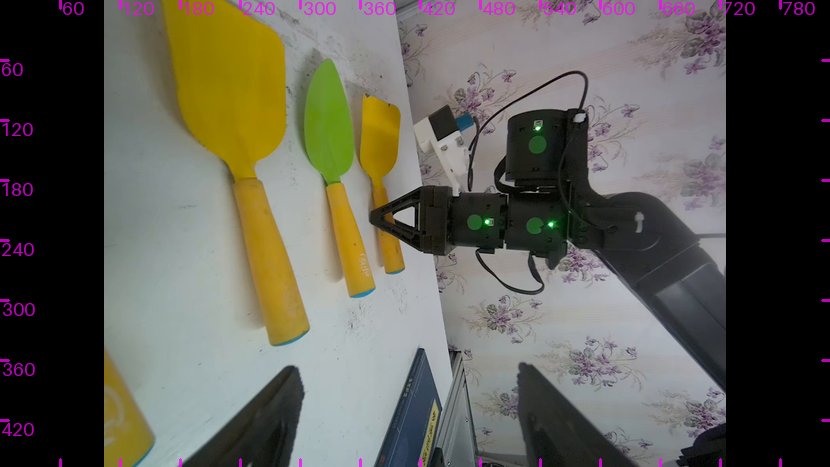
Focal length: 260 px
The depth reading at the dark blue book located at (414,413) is 37 cm.
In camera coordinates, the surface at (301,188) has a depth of 23 cm.
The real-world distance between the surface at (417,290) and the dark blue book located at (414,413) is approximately 16 cm.
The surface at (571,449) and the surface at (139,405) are 18 cm apart.
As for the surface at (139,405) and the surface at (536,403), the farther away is the surface at (139,405).
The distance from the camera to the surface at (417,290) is 44 cm.
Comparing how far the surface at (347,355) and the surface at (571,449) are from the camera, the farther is the surface at (347,355).
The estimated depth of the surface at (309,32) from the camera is 26 cm.
